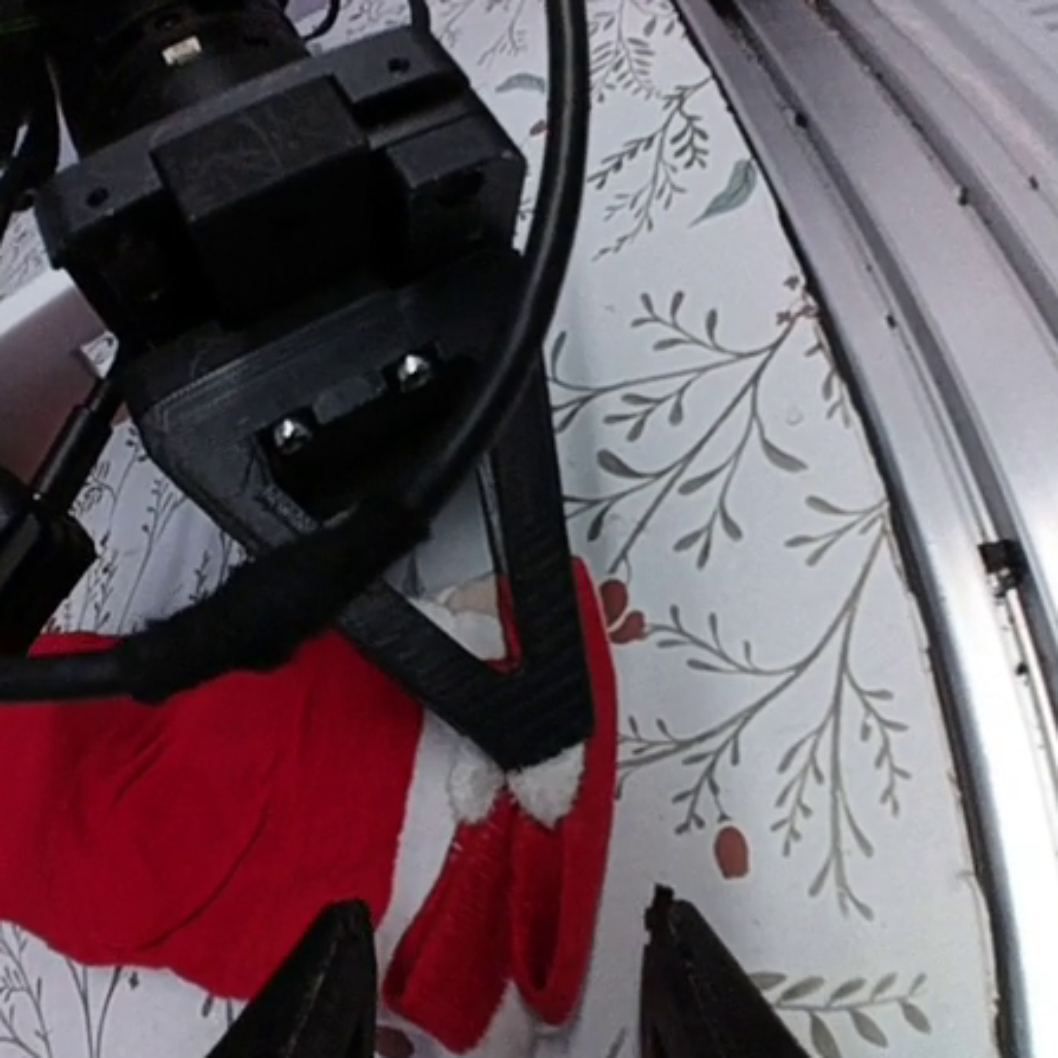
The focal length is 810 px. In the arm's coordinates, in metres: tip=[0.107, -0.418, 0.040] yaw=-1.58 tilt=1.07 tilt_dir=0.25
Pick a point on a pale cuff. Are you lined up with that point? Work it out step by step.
Pale cuff: at (500, 1054)
Where the gripper would land, going straight down: (576, 944)
Gap right in the picture ≈ -0.012 m
Gap up in the picture ≈ -0.018 m
Picture right, in the arm's axes = (cos(yaw), sin(yaw)) = (cos(-1.58), sin(-1.58)) = (-0.009, -1.000)
Picture up, in the arm's axes = (-sin(yaw), cos(yaw)) = (1.000, -0.009)
Move = gap right · picture right + gap up · picture up = -0.012 · (-0.009, -1.000) + (-0.018) · (1.000, -0.009) = (-0.018, 0.012) m
New position = tip + move = (0.107, -0.418) + (-0.018, 0.012) = (0.089, -0.406) m
Length of the move = √((-0.018)² + 0.012²) = 0.022 m
Lined up (within 0.02 m)? 0.022 ≥ 0.02, so no
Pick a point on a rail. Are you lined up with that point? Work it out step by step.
Rail: at (1030, 517)
Where the gripper would land, going straight down: (576, 944)
Gap right in the picture ≈ 0.085 m
Gap up in the picture ≈ 0.059 m
Picture right, in the arm's axes = (cos(yaw), sin(yaw)) = (cos(-1.58), sin(-1.58)) = (-0.009, -1.000)
Picture up, in the arm's axes = (-sin(yaw), cos(yaw)) = (1.000, -0.009)
Move = gap right · picture right + gap up · picture up = 0.085 · (-0.009, -1.000) + 0.059 · (1.000, -0.009) = (0.058, -0.086) m
New position = tip + move = (0.107, -0.418) + (0.058, -0.086) = (0.165, -0.504) m
Length of the move = √(0.058² + (-0.086)²) = 0.104 m
Lined up (within 0.02 m)? 0.104 ≥ 0.02, so no
